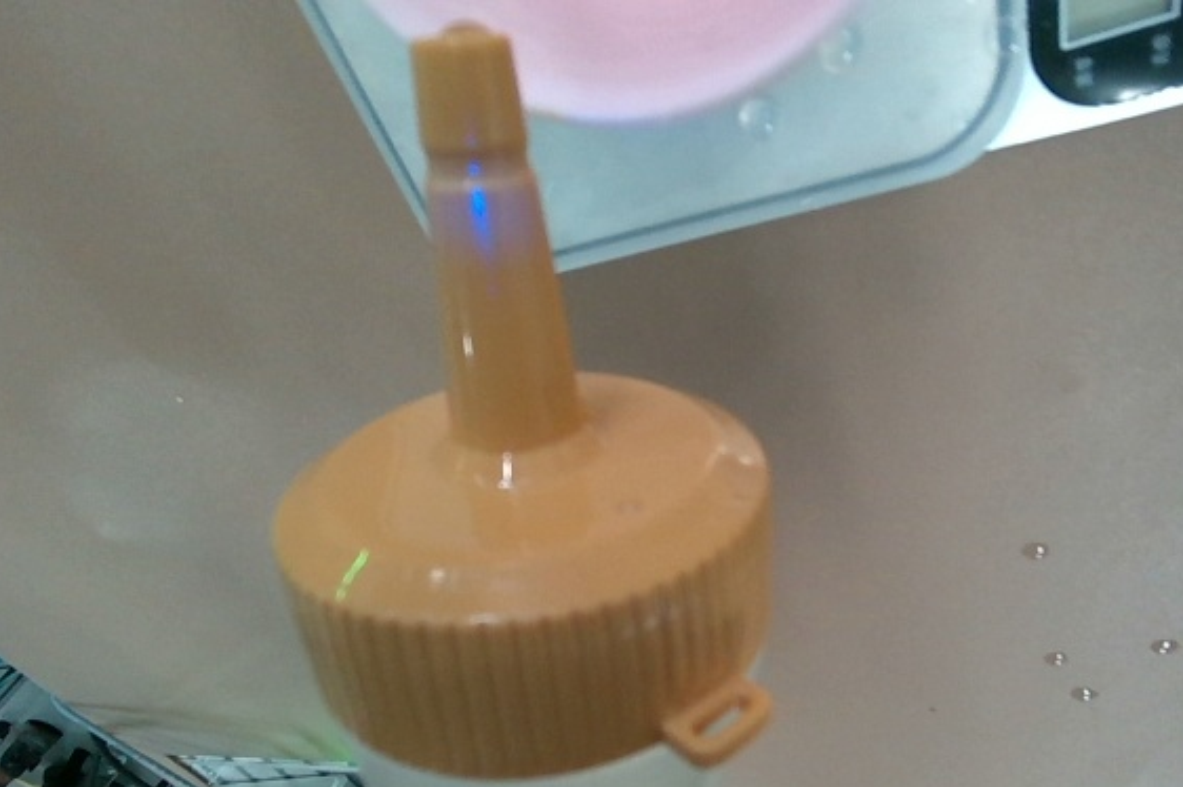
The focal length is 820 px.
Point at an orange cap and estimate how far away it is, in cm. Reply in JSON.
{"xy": [525, 558], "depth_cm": 7.3}
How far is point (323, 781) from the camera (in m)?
0.598
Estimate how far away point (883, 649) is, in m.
0.360
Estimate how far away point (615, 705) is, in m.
0.074
